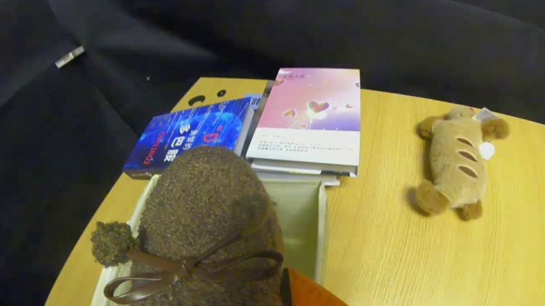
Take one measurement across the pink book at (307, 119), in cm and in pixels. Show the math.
Real span ≈ 15.6 cm
Opposite edges: (260, 118), (359, 122)
Span in the image = √((359 - 260)² + (122 - 118)²) = 99 px
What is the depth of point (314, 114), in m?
0.425
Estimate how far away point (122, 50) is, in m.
0.770
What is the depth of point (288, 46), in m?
0.627
